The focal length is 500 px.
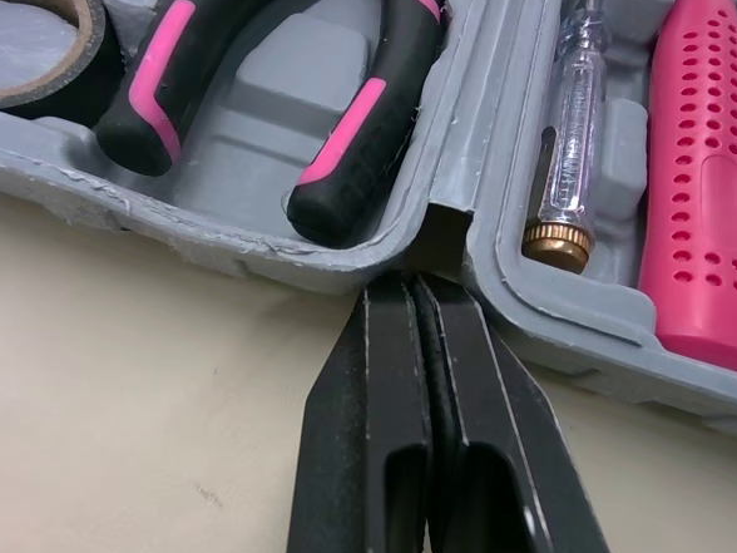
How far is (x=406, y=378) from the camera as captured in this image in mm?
61

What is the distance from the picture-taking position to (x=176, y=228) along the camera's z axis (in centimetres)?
7.9

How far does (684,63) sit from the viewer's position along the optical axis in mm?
111

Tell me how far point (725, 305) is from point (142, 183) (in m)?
0.109

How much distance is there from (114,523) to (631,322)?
92 mm

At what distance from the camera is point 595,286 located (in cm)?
8.0

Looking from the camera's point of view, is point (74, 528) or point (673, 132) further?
point (673, 132)

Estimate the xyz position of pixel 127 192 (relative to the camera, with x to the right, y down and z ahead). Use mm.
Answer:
(-39, -13, 80)

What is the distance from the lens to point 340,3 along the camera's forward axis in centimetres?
11.7

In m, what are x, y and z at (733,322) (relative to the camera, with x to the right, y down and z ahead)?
(0.061, 0.008, 0.080)

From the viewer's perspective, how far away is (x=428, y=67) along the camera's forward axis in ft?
0.325

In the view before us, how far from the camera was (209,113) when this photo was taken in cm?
10.7

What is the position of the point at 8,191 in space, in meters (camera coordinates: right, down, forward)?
(-0.067, -0.016, 0.093)

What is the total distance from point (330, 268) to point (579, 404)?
0.191 feet

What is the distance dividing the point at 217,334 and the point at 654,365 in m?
0.077

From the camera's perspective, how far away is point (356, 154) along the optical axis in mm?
86

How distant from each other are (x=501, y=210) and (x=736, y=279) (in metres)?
0.044

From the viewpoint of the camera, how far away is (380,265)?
3.10 inches

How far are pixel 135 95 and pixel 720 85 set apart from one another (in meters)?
0.118
